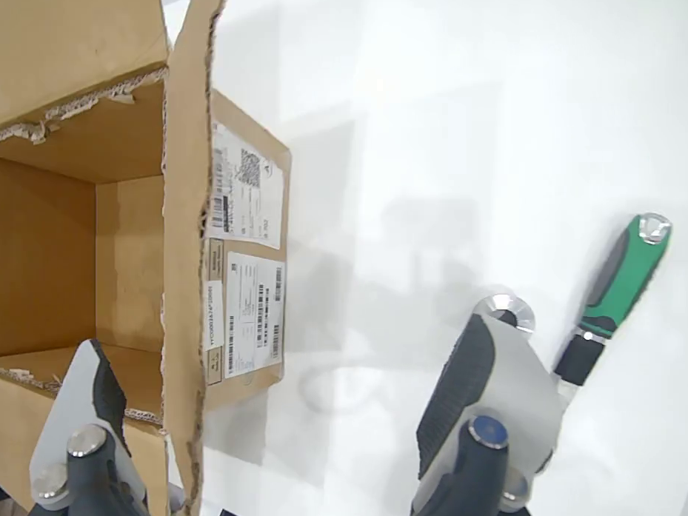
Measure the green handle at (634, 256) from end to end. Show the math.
Real size ≈ 8.7 cm
Endpoints: (592, 331), (659, 215)
Size in the image = √((659 - 592)² + (331 - 215)²) = 134 px
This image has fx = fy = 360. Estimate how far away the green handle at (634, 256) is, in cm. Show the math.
Distance from the camera = focal length · real size / size in the image = 360 · 8.7 / 134 = 23.4 cm
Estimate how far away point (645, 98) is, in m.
0.225
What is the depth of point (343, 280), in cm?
33.5
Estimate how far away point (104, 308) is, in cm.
48.9
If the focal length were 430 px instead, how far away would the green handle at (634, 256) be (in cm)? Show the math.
Distance from the camera = focal length · real size / size in the image = 430 · 8.7 / 134 = 27.9 cm
